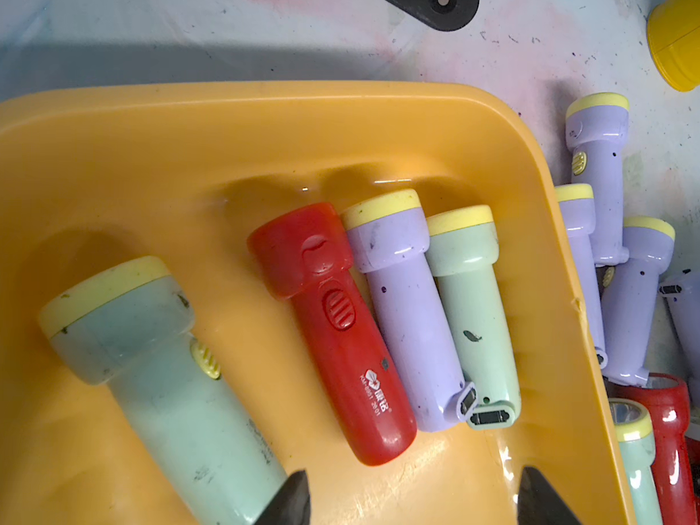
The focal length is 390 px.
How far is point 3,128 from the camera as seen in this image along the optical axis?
0.14m

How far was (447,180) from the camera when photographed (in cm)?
24.7

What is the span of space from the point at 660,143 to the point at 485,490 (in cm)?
34.9

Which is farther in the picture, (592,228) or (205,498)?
(592,228)

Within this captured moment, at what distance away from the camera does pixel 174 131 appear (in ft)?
0.53

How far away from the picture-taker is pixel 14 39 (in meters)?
0.20

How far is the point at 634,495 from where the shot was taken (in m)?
0.23

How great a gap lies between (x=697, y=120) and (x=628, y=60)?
116 millimetres

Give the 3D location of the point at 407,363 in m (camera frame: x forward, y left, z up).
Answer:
(0.197, -0.031, -0.049)

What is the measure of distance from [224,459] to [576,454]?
18.6 centimetres

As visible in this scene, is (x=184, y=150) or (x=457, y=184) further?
(x=457, y=184)

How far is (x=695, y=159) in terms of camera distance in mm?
354

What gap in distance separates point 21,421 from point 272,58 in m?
0.19

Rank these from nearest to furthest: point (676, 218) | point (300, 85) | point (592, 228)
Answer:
1. point (300, 85)
2. point (592, 228)
3. point (676, 218)

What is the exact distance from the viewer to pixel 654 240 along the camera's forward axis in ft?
0.85

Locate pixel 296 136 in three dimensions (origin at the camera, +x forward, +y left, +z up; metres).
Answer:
(0.189, 0.024, 0.056)

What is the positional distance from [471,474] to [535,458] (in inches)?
1.68

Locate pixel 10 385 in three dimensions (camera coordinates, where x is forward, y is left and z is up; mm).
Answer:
(162, 120, -41)

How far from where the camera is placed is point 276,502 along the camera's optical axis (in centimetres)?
8.6

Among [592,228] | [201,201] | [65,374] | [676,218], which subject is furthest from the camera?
[676,218]

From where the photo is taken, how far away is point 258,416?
20.8 cm

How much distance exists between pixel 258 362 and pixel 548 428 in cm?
17.4

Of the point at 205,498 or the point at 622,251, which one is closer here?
the point at 205,498
